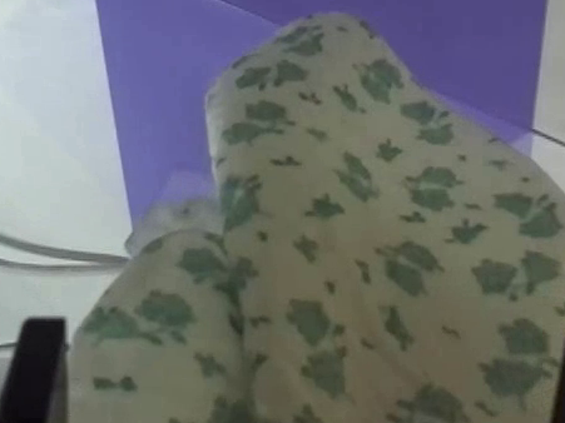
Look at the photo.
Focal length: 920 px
Q1. How far away does the surface at (119, 227) sit from the point where this was shot, in centimeters? Leave out the unit.
A1. 64.2

Q2. Estimate the camera's range to the surface at (145, 132). In centimeters, please. Leave out the unit.
A2. 60.5

Q3. Now find how far the surface at (80, 56) is from the surface at (145, 132). In centimeters, please. Leave out the unit.
A3. 6.6

Q4. Using depth, how far is the surface at (75, 205) from the surface at (46, 84), in centimeters? Leave out the unit.
A4. 9.3

Q5. How far does the camera sit from the surface at (80, 56), in centimeters? Leave out the unit.
A5. 57.5

Q6. How far away from the viewer does the surface at (51, 310) sit, in centimeters? Leave out the unit.
A6. 67.9

Q7. Determine the distance from the surface at (119, 227) to the surface at (130, 142). In centimeters, please. Leave out the unit.
A7. 6.8

